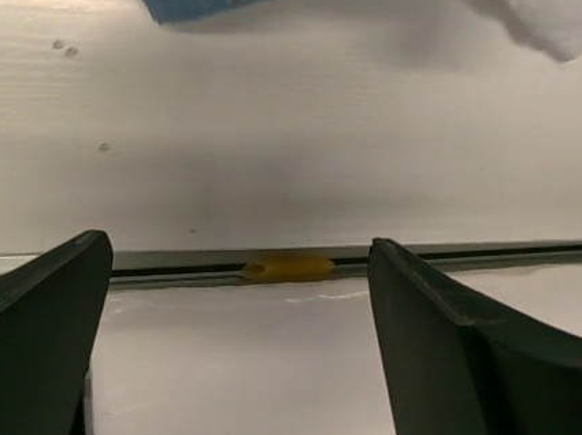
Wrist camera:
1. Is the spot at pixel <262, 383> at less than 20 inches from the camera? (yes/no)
Yes
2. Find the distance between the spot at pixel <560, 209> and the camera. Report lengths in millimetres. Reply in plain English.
The estimated depth of the spot at pixel <560, 209> from the camera is 280 millimetres.
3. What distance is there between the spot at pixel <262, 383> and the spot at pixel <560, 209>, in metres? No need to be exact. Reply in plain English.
A string stretched from the spot at pixel <262, 383> to the spot at pixel <560, 209> would measure 0.17 metres.
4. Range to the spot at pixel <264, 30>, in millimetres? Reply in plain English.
The spot at pixel <264, 30> has a depth from the camera of 209 millimetres.
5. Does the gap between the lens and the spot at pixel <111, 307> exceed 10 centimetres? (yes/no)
Yes
